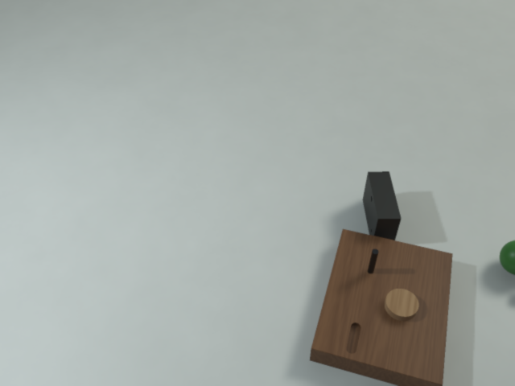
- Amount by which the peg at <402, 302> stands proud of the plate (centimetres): 0.8
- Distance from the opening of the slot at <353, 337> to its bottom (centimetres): 0.5
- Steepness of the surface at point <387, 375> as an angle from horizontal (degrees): 90
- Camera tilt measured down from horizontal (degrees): 47
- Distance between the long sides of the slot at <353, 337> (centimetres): 1.0
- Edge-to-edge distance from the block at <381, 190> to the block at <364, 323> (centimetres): 0.4
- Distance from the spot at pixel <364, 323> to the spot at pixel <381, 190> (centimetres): 16.7
